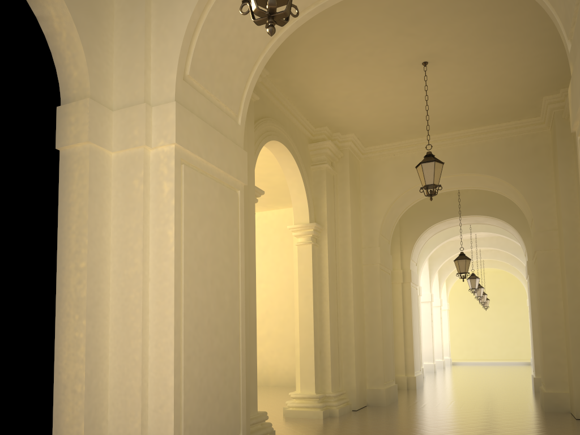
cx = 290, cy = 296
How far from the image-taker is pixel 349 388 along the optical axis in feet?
38.3

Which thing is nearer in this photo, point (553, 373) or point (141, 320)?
point (141, 320)

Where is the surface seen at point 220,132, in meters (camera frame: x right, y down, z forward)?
(-0.80, -1.88, 5.69)

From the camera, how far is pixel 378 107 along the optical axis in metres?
10.6

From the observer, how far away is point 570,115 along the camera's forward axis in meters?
4.74

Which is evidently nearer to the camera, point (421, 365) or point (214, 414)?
point (214, 414)

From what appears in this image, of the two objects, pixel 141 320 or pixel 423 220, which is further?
pixel 423 220

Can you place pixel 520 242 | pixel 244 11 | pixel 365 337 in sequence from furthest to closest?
pixel 520 242 > pixel 365 337 > pixel 244 11

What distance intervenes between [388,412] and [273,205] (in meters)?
9.73

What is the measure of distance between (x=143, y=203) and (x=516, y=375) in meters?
21.0

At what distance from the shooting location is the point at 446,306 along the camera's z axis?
32.2m

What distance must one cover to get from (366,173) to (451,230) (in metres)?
9.81

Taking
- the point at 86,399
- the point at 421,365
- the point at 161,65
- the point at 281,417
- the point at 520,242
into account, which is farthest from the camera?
the point at 421,365

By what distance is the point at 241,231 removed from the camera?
6.03m

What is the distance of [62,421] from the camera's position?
4.66 meters

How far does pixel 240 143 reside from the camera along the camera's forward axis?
6.13 m

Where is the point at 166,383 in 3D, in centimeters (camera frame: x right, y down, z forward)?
(-117, 82, 470)

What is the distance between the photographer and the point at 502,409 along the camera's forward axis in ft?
37.4

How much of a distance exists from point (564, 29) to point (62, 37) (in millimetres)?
4787

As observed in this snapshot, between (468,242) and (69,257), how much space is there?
22.9 metres

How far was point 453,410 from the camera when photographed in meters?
11.4

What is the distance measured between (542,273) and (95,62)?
9.97m

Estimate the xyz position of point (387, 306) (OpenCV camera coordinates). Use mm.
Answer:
(2590, 253, 13223)
